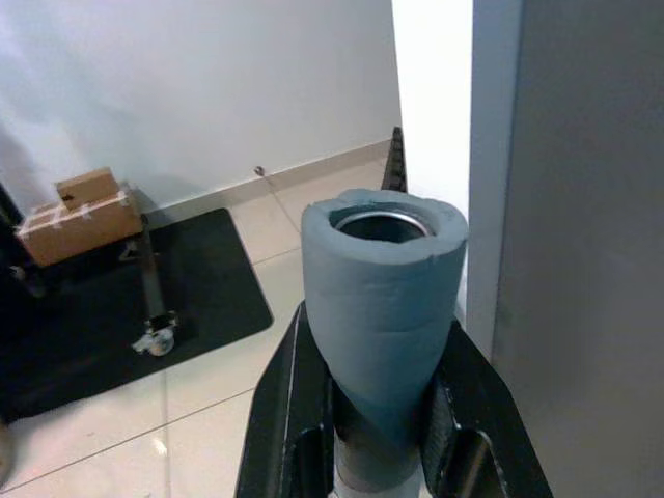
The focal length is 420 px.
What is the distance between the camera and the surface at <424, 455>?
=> Roughly 0.073 m.
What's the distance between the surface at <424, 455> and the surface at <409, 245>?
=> Around 0.040 m.
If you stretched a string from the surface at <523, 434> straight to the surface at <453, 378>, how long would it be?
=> Estimated: 0.013 m.
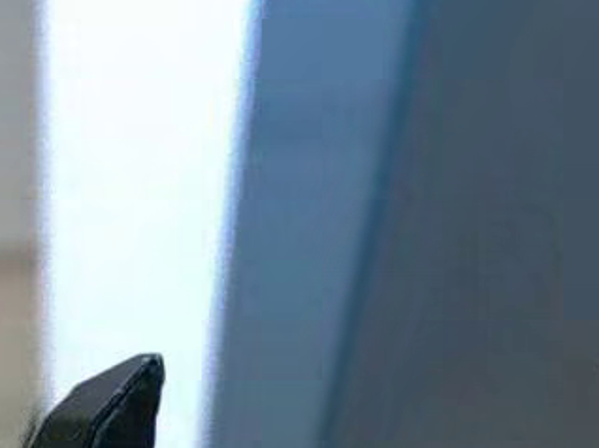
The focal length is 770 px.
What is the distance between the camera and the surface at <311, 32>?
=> Roughly 0.183 m.
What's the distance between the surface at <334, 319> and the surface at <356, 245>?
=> Around 0.025 m.
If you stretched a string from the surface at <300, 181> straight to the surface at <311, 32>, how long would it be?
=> Estimated: 0.038 m.
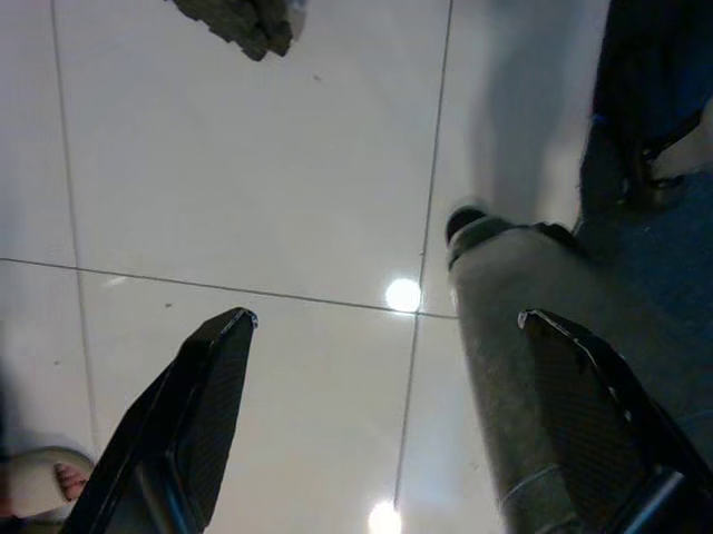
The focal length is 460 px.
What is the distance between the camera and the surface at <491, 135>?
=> Roughly 0.617 m.
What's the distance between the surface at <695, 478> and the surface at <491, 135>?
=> Around 0.601 m.
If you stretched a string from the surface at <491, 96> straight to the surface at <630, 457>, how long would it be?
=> Estimated: 0.606 m.
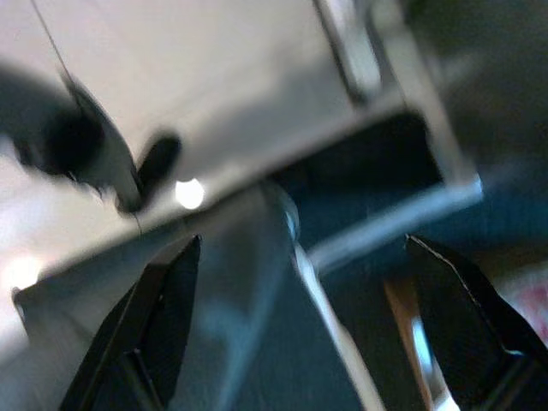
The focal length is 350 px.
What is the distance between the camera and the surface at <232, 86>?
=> Roughly 0.708 m.
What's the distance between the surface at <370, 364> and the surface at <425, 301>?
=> Around 0.617 m.
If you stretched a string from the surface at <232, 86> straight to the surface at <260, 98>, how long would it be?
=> Estimated: 0.064 m.
